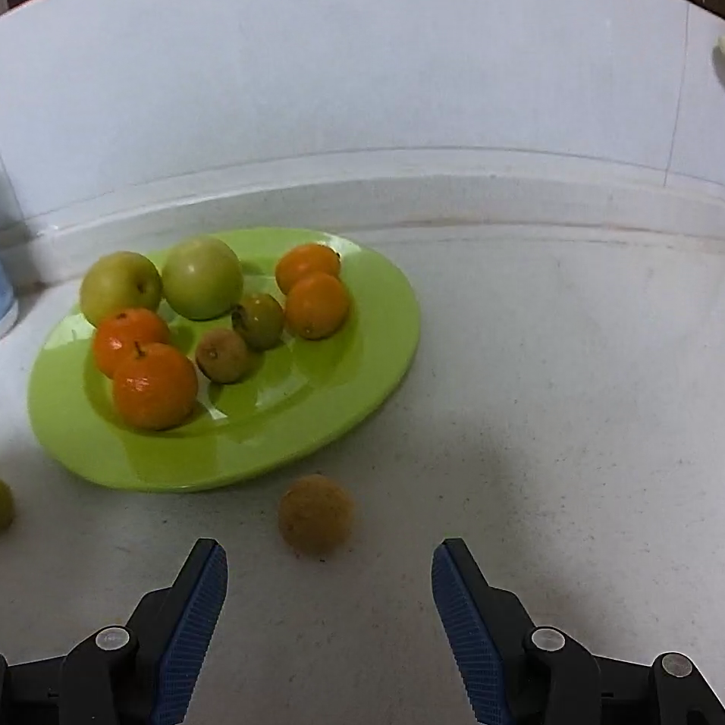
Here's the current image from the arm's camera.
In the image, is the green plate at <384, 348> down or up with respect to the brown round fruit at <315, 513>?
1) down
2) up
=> 2)
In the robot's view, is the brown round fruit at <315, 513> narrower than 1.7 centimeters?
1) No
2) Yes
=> 1)
